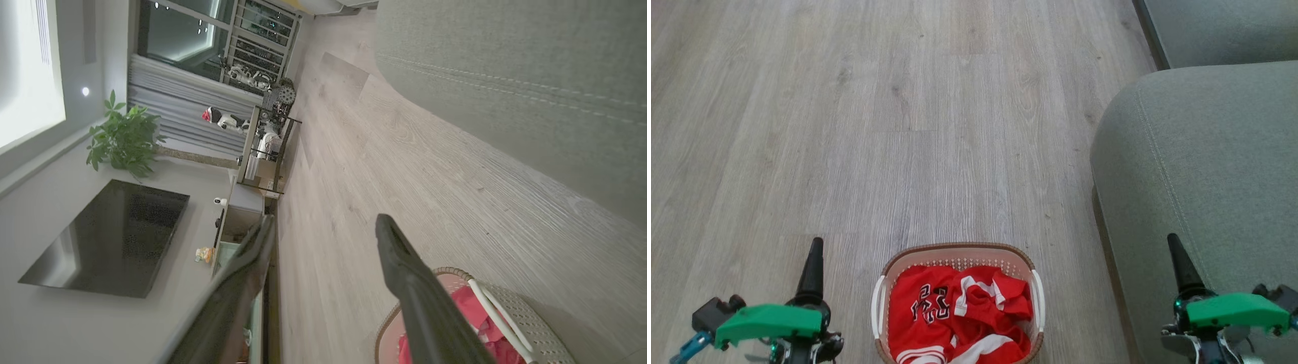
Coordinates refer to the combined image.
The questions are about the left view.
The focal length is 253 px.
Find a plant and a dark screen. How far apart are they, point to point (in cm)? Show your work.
Plant: at (124, 139), depth ≈ 306.1 cm
Dark screen: at (106, 237), depth ≈ 210.6 cm
Gap across the image ≈ 117.8 cm
Depth gap = 306.1 - 210.6 = 95.5 cm
Distance = √(gap across the image² + depth gap²) = √(117.8² + 95.5²) = 151.6 cm
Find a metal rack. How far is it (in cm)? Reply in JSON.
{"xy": [266, 141], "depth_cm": 316.3}
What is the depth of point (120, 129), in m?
3.070
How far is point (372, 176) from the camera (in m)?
0.989
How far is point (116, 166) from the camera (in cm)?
297.1
